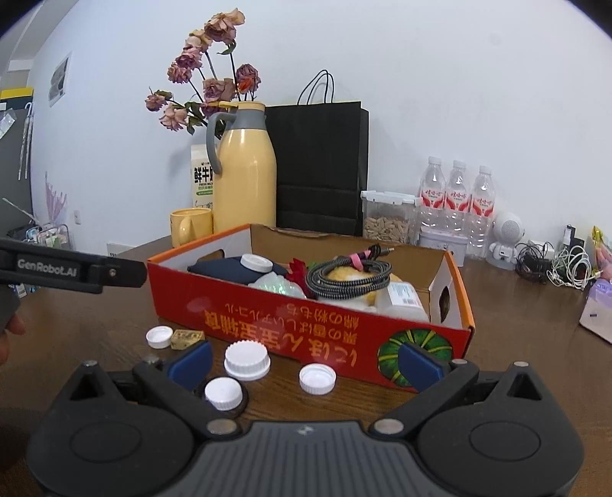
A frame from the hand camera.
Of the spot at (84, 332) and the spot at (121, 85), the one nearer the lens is the spot at (84, 332).
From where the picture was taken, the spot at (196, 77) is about 735 mm away.
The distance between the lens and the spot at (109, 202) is 1093 mm.
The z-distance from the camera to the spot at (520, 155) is 506 mm.
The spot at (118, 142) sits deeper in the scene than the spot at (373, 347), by 748 mm.
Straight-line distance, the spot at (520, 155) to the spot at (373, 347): 659 mm.
